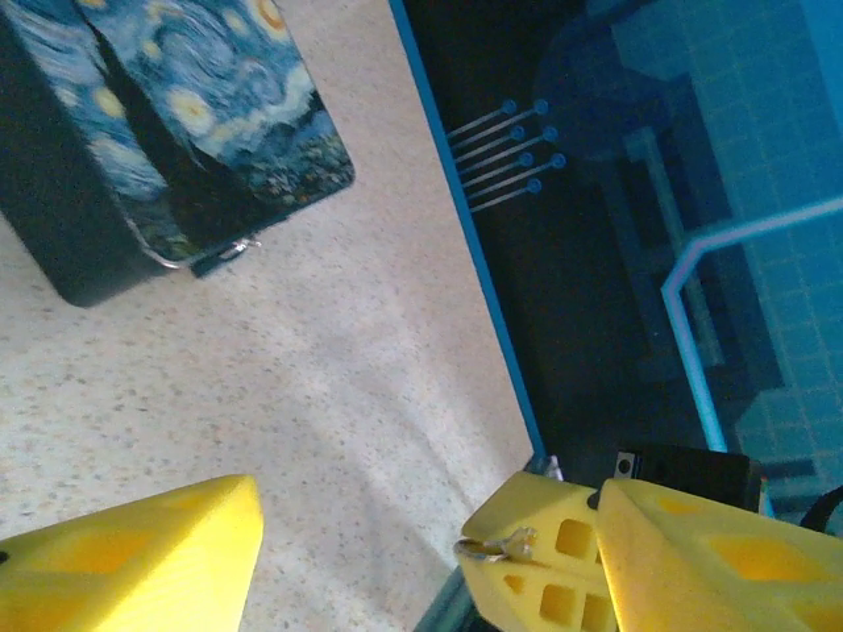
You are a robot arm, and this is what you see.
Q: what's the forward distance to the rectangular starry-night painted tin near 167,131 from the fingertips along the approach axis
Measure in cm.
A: about 16.3 centimeters
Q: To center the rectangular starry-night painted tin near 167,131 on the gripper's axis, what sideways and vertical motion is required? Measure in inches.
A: left by 4.5 inches / up by 1.7 inches
